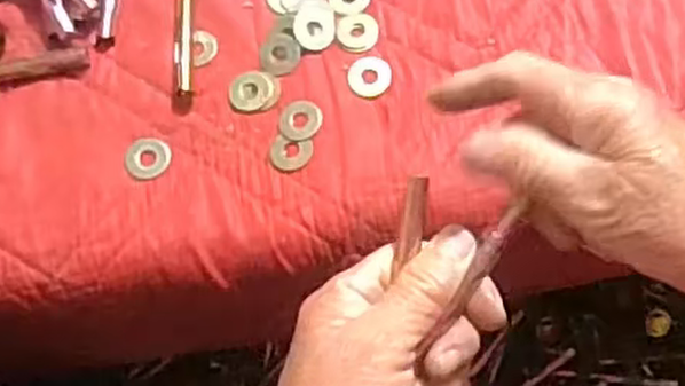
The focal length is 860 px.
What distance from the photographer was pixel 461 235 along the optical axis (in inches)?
12.71

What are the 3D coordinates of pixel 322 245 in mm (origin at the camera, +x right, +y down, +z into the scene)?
(-9, 25, 418)

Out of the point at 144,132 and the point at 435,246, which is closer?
the point at 435,246

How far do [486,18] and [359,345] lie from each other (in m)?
0.213

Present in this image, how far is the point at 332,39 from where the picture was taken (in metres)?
0.446

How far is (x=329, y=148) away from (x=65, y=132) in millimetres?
134

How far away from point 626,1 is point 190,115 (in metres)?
0.232

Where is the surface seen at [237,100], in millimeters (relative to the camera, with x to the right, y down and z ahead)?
(-52, -47, 443)

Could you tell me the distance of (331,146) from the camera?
42.7 centimetres

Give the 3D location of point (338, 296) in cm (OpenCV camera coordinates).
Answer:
(-0.1, 3.9, 32.8)

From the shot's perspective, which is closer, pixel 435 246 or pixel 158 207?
pixel 435 246

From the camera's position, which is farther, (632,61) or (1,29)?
(1,29)

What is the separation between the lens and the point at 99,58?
1.503ft

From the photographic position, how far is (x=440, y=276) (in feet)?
1.031

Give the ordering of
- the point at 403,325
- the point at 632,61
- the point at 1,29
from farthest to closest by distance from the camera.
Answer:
the point at 1,29 → the point at 632,61 → the point at 403,325

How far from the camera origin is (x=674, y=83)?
0.413 metres

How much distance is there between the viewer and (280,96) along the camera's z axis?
0.442 m

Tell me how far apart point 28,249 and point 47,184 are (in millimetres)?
34

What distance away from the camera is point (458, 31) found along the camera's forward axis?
17.28 inches

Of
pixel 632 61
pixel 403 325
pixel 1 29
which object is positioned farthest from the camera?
pixel 1 29

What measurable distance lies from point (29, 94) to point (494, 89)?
0.823 ft

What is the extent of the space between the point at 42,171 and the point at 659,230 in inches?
11.77

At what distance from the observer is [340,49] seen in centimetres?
44.3
